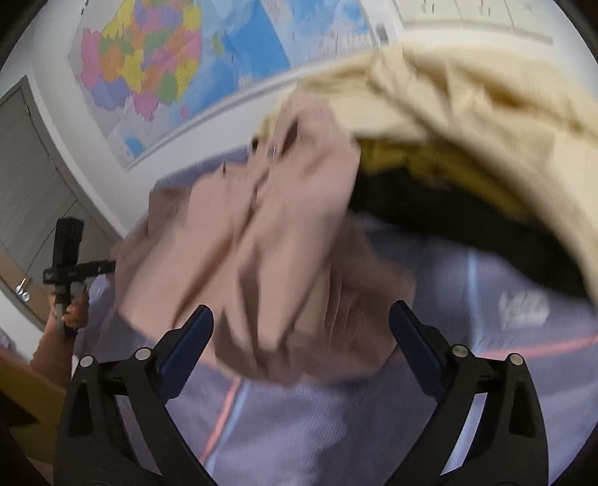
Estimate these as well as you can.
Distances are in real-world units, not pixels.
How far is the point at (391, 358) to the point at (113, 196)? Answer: 1.448 metres.
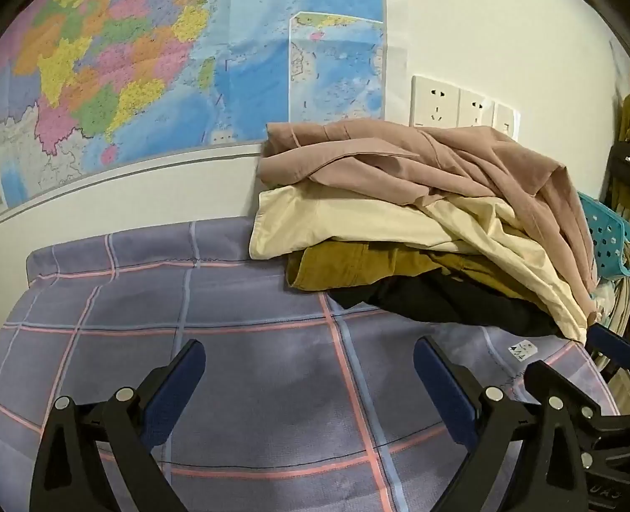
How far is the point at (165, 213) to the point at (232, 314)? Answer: 0.227 metres.
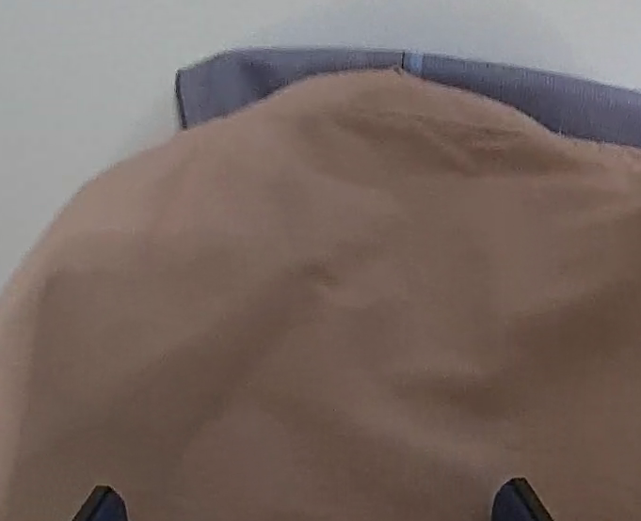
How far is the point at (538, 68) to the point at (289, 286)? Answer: 0.217 metres.
